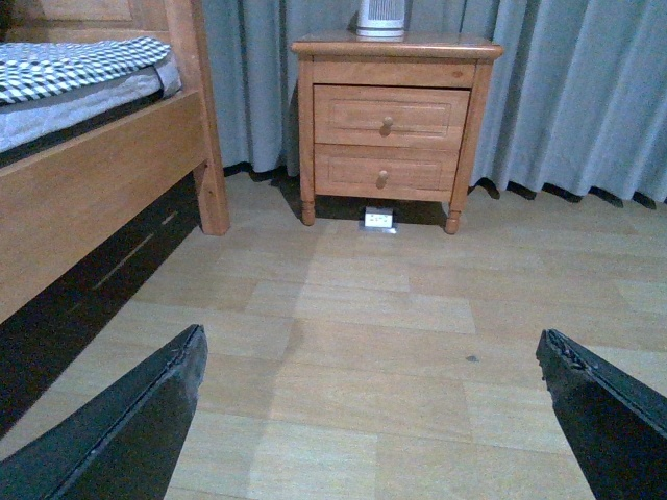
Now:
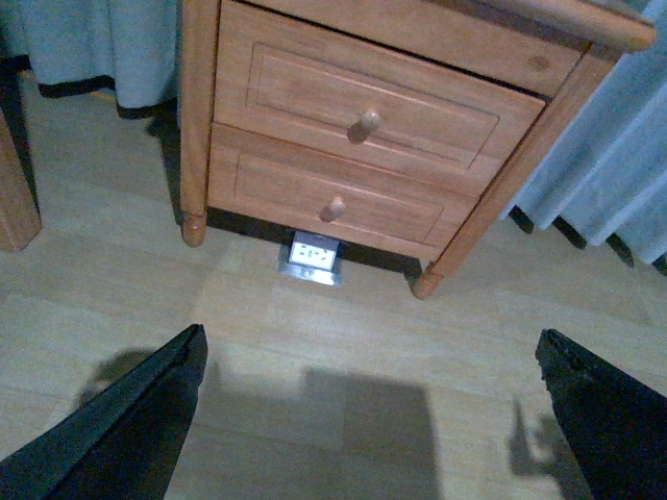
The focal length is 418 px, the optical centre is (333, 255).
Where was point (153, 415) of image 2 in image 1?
on the gripper
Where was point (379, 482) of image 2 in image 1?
out of view
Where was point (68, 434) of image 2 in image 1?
on the gripper
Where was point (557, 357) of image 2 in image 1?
on the gripper
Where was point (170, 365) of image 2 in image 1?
on the gripper
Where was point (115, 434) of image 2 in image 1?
on the gripper
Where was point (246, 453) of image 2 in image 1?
out of view
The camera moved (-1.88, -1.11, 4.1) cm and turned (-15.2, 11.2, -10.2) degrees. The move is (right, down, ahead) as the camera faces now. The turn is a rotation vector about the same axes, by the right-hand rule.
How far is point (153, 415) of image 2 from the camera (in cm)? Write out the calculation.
Same point in image 1: it moves with the camera, so can't triangulate
Estimated depth ≈ 7.7 cm
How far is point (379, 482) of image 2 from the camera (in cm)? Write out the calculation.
Same point in image 1: out of view, so can't triangulate
Estimated depth ≈ 54.6 cm
